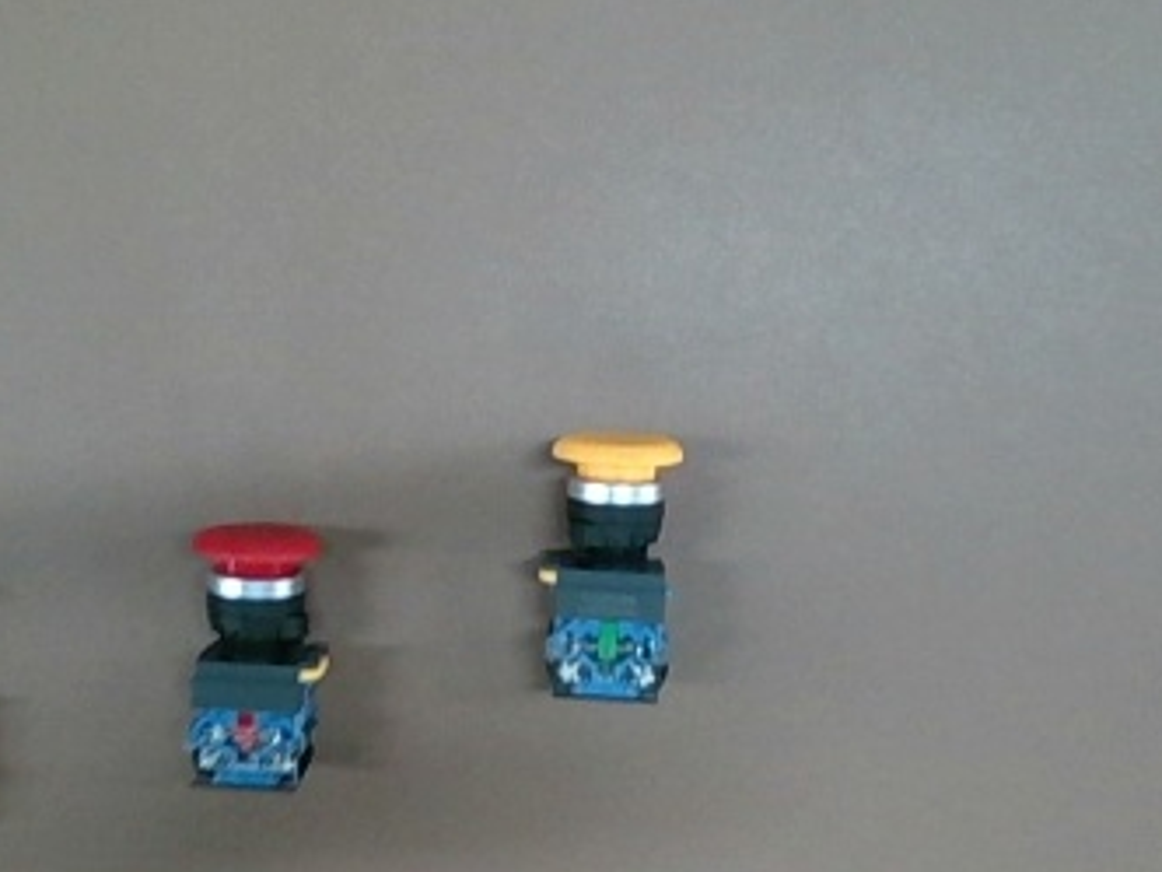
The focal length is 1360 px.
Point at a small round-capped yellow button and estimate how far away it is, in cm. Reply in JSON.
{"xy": [614, 457], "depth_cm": 39.4}
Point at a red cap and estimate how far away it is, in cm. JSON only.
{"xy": [246, 551], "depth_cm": 40.0}
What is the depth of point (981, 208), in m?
0.408
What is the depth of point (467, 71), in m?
0.403
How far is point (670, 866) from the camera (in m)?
0.445
